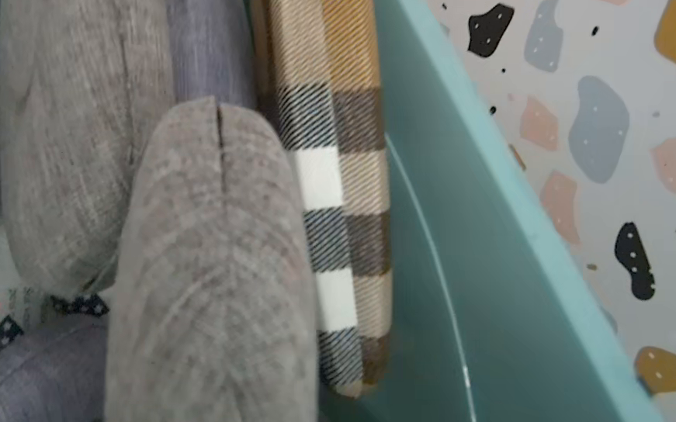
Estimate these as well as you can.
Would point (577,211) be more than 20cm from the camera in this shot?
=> yep
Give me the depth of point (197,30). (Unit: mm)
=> It's about 155mm away.
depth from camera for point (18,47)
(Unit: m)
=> Depth: 0.120m.
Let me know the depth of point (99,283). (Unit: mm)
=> The camera is 114mm from point (99,283).
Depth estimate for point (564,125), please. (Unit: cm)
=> 39.2cm or so.
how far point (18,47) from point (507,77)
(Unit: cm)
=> 36.1cm or so.
